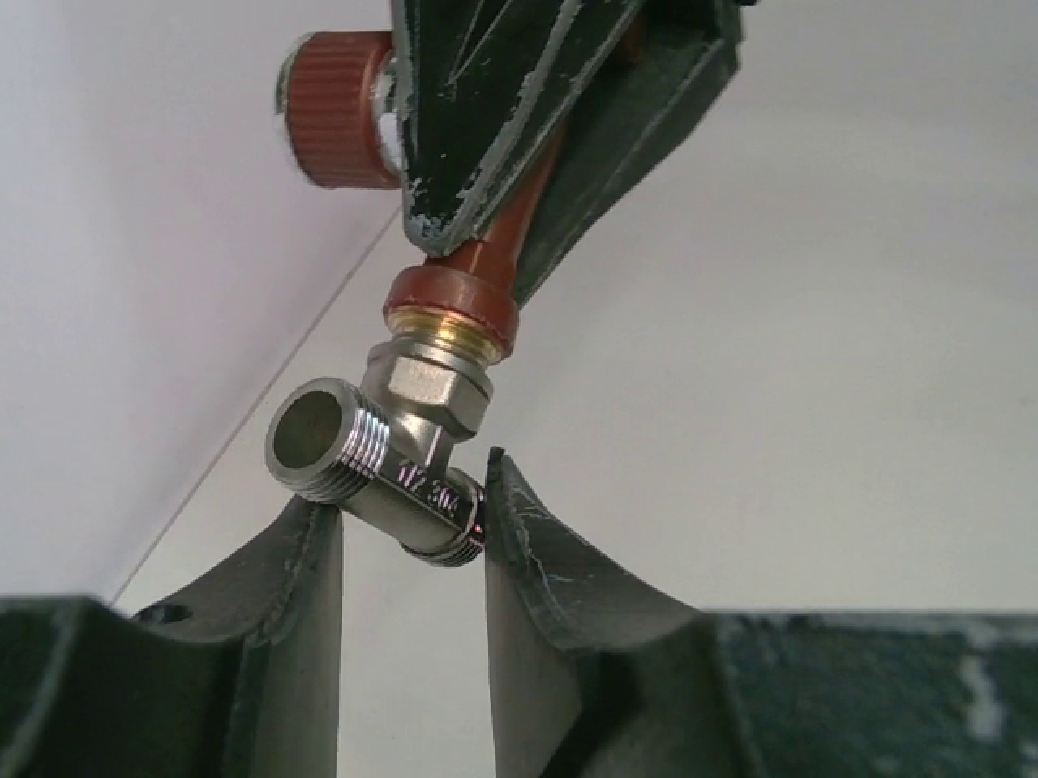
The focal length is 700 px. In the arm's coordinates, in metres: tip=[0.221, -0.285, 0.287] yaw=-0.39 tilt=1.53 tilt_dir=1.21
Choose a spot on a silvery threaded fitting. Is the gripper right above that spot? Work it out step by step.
Silvery threaded fitting: pixel (333, 457)
Going straight down, the gripper lands at: (743, 711)
Error right in the image ≈ 0.011 m (as if seen from straight overhead; perspective puts the point's pixel left of the landing spot)
Error up in the image ≈ -0.019 m (as if seen from straight overhead; perspective puts the point's pixel above the landing spot)
Image right, in the arm's axes = (cos(yaw), sin(yaw)) = (cos(-0.39), sin(-0.39)) = (0.925, -0.380)
Image up, in the arm's axes = (-sin(yaw), cos(yaw)) = (0.380, 0.925)
Move = error right · image right + error up · image up = 0.011 · (0.925, -0.380) + (-0.019) · (0.380, 0.925) = (0.003, -0.022) m
Target = tip + move = (0.221, -0.285) + (0.003, -0.022) = (0.224, -0.307) m
Length of the move = √(0.003² + (-0.022)²) = 0.022 m
Lined up (within 0.02 m)? 0.022 ≥ 0.02, so no
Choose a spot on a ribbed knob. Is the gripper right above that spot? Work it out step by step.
Ribbed knob: pixel (328, 76)
Going straight down, the gripper lands at: (743, 711)
Error right in the image ≈ 0.010 m (as if seen from straight overhead; perspective puts the point's pixel left of the landing spot)
Error up in the image ≈ 0.075 m
Image right, in the arm's axes = (cos(yaw), sin(yaw)) = (cos(-0.39), sin(-0.39)) = (0.925, -0.380)
Image up, in the arm's axes = (-sin(yaw), cos(yaw)) = (0.380, 0.925)
Move = error right · image right + error up · image up = 0.010 · (0.925, -0.380) + 0.075 · (0.380, 0.925) = (0.038, 0.066) m
Target = tip + move = (0.221, -0.285) + (0.038, 0.066) = (0.259, -0.219) m
Length of the move = √(0.038² + 0.066²) = 0.076 m
Lined up (within 0.02 m)? 0.076 ≥ 0.02, so no
